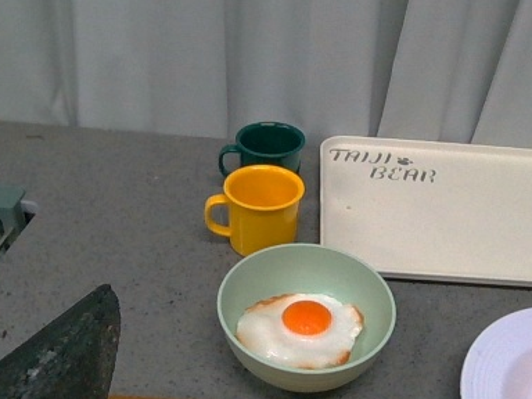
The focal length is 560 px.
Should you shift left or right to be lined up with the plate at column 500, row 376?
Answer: right
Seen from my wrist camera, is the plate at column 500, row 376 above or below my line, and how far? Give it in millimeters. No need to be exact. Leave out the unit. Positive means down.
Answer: 245
